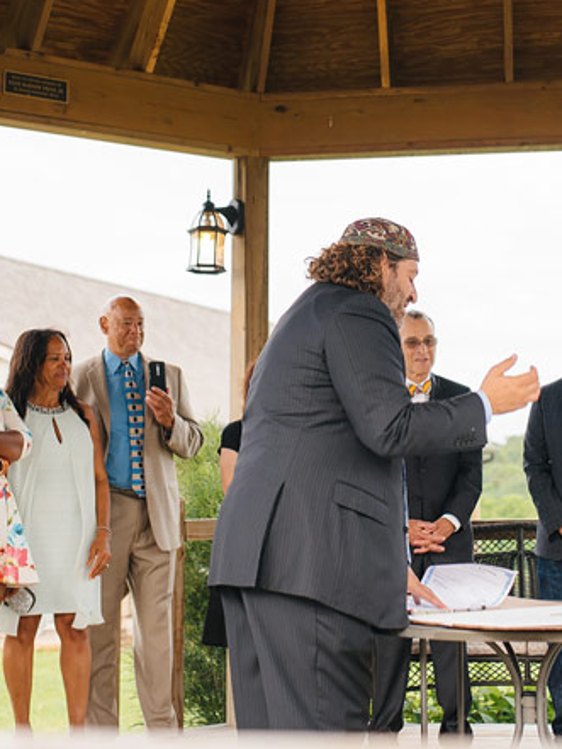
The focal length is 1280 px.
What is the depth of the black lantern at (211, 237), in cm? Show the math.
Opposite edges: (235, 199), (203, 274)
Real size ≈ 38.8 cm
Size in pixels = √((235 - 203)² + (274 - 199)²) = 82 px
Depth = focal length · real size / size in pixels = 1280 · 38.8 / 82 = 605.7 cm
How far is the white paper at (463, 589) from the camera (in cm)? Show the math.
Opposite edges: (421, 581), (514, 581)
Real size ≈ 24.5 cm
Size in pixels = 514 - 421 = 93 px
Depth = focal length · real size / size in pixels = 1280 · 24.5 / 93 = 337.2 cm
